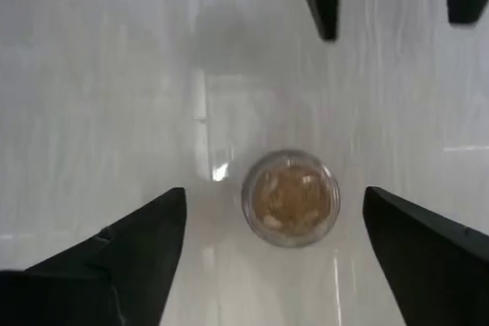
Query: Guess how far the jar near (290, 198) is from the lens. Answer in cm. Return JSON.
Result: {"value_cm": 11.8}
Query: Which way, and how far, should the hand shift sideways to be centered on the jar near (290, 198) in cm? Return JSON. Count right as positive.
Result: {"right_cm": 0.4}
